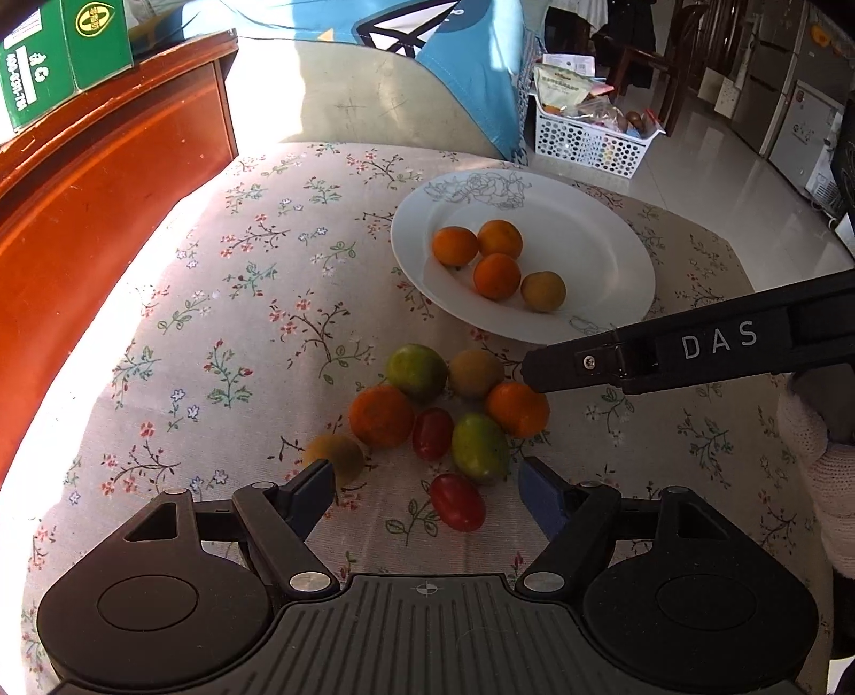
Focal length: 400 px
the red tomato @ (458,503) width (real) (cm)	2.0
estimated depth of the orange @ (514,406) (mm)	189
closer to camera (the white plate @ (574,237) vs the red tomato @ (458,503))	red tomato
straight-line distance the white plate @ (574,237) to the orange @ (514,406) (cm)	18.7
